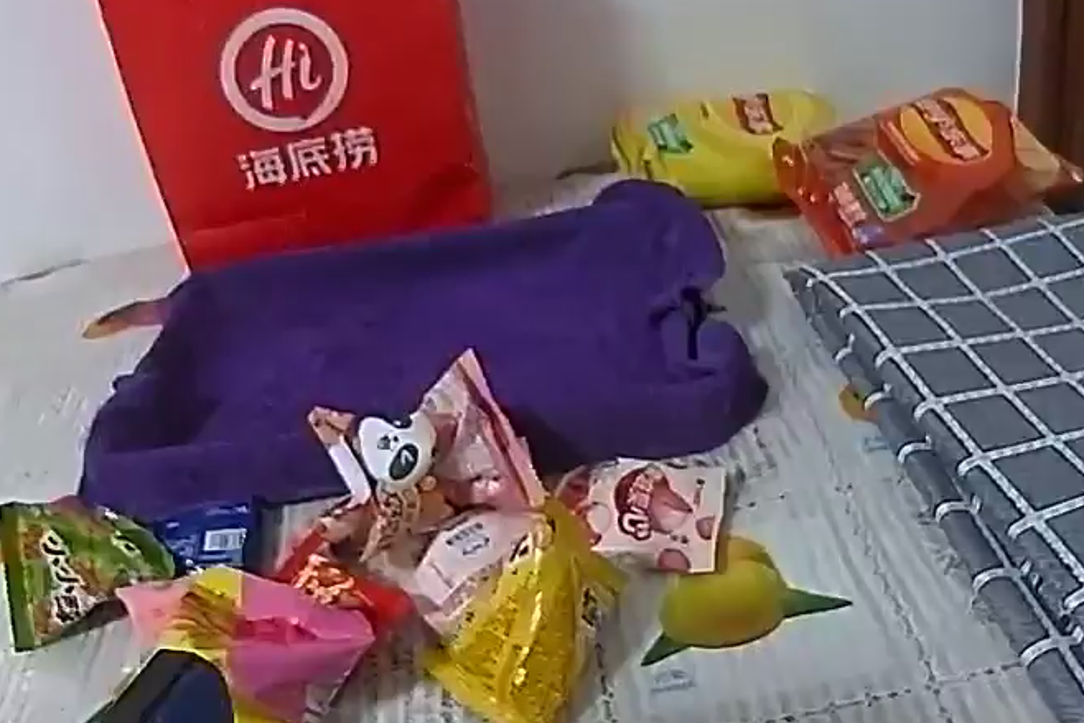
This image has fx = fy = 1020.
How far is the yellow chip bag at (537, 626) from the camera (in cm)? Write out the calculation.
Actual span ≈ 4.8 cm
Opposite edges: (484, 583), (585, 665)
Span in pixels = sqrt((585 - 484)^2 + (665 - 583)^2) = 130 px
Distance from the camera = focal length * actual span / span in pixels = 1020 * 4.8 / 130 = 37.7 cm
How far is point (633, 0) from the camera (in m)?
0.728
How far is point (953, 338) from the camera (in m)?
0.497
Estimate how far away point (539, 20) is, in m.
0.724
